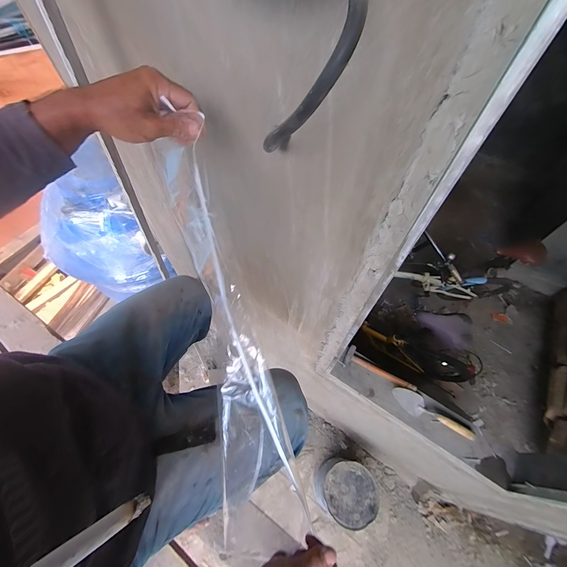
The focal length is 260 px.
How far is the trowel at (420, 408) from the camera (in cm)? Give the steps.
Opposite edges: (395, 387), (473, 441)
True size ≈ 35.2 cm
Apparent size = √((473 - 395)² + (441 - 387)²) = 95 px
Depth = focal length · true size / apparent size = 260 · 35.2 / 95 = 96.3 cm
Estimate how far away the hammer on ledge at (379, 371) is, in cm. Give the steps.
Opposite edges: (344, 357), (416, 386)
True size ≈ 31.6 cm
Apparent size = √((416 - 344)² + (386 - 357)²) = 78 px
Depth = focal length · true size / apparent size = 260 · 31.6 / 78 = 105.3 cm
